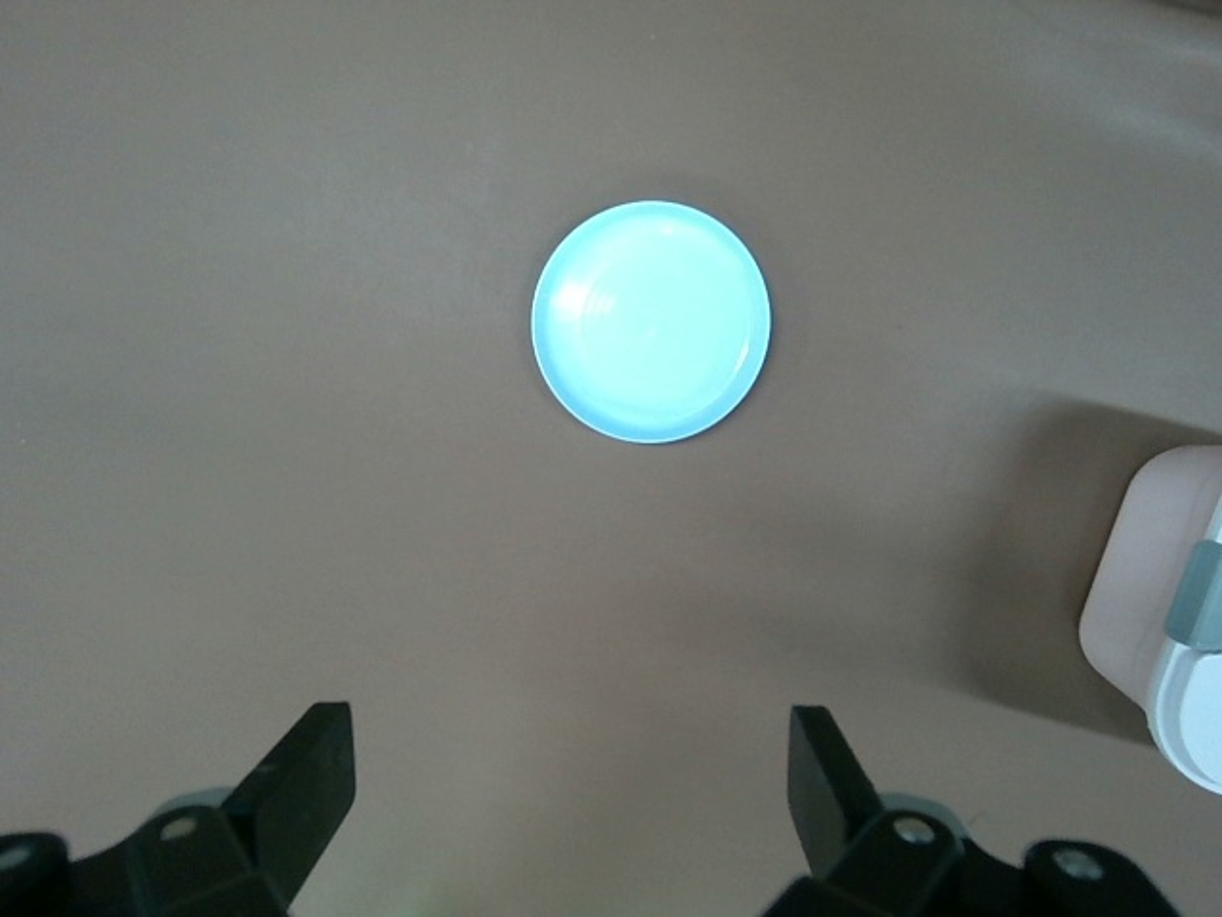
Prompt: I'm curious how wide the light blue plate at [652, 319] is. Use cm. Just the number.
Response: 18.5

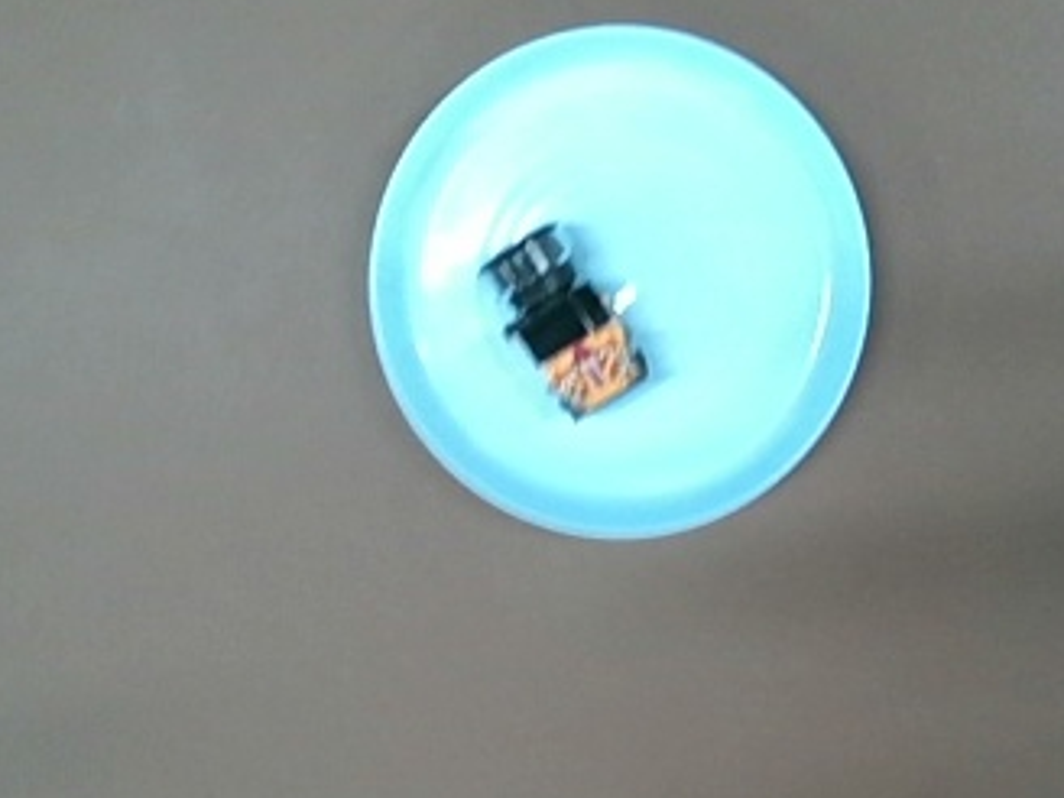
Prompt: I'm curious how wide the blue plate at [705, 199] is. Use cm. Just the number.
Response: 18.4

